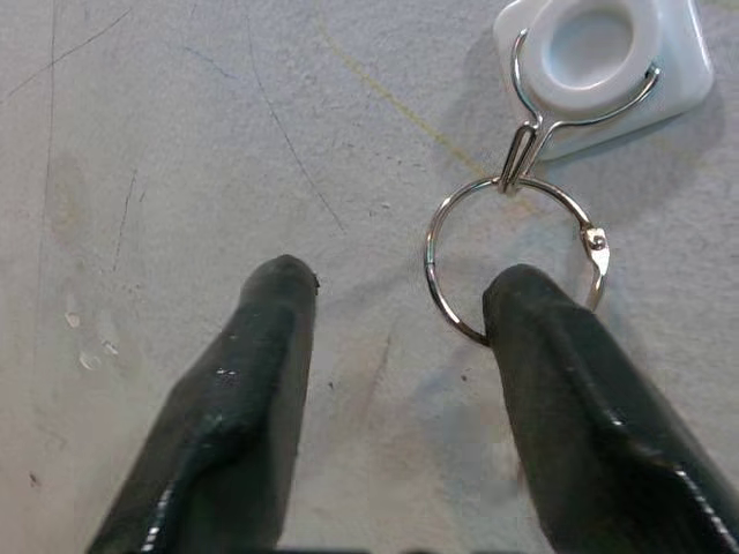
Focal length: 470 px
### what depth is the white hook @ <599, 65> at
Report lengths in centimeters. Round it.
Around 11 centimeters

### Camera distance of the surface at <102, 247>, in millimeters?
Around 257 millimeters

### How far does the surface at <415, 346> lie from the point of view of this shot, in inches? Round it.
Around 6 inches

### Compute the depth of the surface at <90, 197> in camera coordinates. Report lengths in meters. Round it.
Around 0.26 meters

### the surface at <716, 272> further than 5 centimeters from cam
Yes

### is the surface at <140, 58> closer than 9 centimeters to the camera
No

